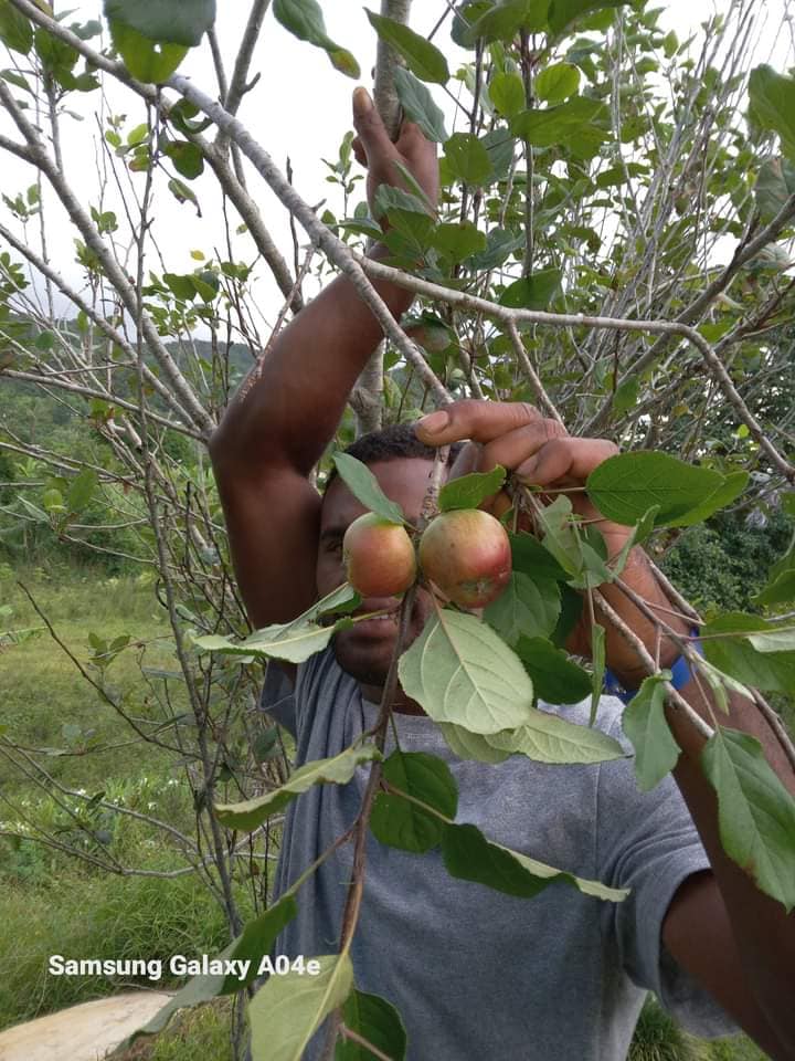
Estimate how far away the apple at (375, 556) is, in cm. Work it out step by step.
Edge pixels: (373, 513), (373, 599)
Physical span ≈ 6.7 cm
Span in the image = 599 − 513 = 86 px
Focal length ≈ 790 px
Depth = focal length × physical span / span in the image = 790 × 6.7 / 86 = 61.5 cm
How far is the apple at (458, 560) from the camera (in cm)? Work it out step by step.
Edge pixels: (464, 510), (464, 609)
Physical span ≈ 7.6 cm
Span in the image = 609 − 510 = 99 px
Depth = focal length × physical span / span in the image = 790 × 7.6 / 99 = 60.6 cm
